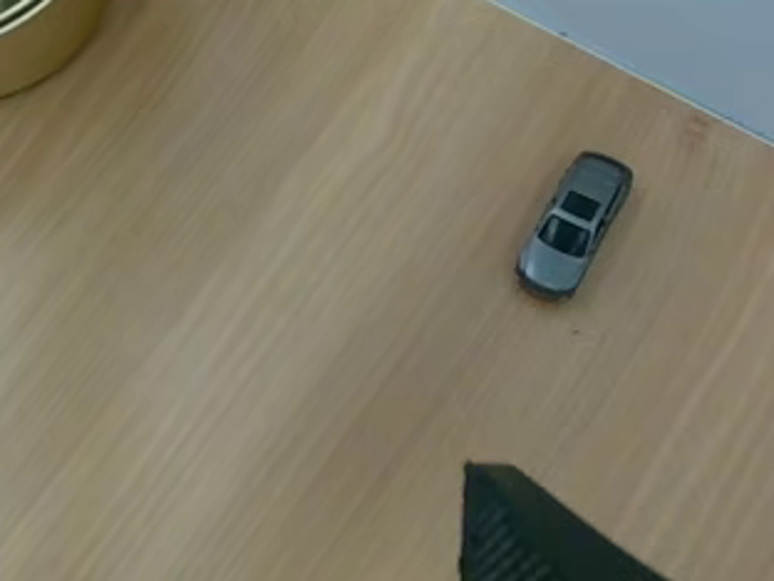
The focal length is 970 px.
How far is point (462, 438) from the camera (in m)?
0.379
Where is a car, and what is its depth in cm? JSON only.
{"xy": [591, 192], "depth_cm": 39.1}
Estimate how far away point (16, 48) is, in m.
0.419
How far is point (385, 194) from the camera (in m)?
0.422
